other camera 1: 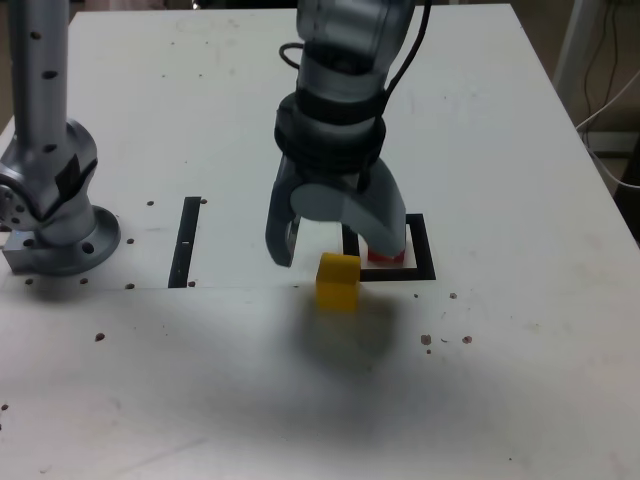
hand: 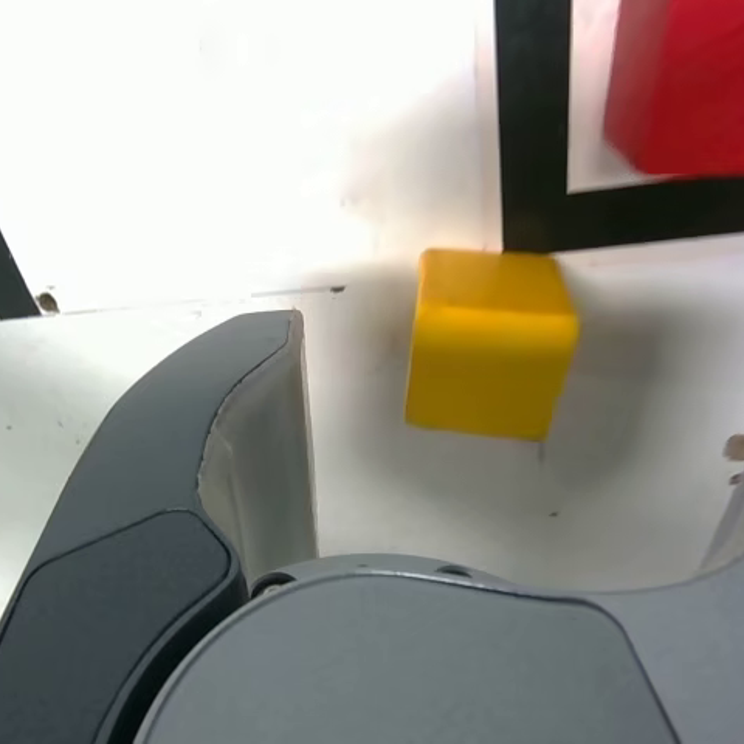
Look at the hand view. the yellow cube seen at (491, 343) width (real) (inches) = 1.5
